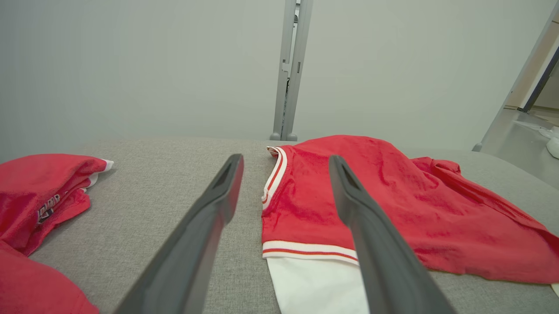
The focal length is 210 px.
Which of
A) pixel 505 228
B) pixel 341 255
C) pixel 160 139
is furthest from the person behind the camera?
pixel 160 139

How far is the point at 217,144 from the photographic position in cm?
43.7

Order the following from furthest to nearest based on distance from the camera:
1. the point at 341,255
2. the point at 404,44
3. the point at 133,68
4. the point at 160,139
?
1. the point at 404,44
2. the point at 133,68
3. the point at 160,139
4. the point at 341,255

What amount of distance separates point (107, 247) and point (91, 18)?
0.67 m

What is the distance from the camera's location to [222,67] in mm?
680

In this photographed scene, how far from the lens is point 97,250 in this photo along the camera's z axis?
0.21 metres

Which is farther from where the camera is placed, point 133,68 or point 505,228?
point 133,68

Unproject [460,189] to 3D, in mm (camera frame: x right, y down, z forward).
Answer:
(305, 68, 350)

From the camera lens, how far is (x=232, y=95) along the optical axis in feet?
2.39

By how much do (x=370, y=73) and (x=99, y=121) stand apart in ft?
3.13

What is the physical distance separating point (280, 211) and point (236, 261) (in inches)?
3.12

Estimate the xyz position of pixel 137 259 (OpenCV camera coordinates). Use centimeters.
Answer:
(-14.4, 11.3, 21.0)

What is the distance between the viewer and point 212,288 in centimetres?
19.6

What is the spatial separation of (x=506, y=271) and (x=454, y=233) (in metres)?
0.06

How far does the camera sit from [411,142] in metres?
0.94

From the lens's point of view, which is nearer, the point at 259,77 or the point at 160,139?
the point at 160,139

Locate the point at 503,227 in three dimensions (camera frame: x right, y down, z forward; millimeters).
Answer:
(313, 110, 280)

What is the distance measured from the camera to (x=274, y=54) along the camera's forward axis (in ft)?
2.25

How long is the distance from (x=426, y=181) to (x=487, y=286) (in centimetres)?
15.3

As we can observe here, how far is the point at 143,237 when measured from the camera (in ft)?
0.76

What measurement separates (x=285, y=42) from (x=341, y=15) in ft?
0.63

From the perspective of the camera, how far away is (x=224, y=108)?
74.6 cm

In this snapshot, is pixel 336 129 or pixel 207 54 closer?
pixel 207 54
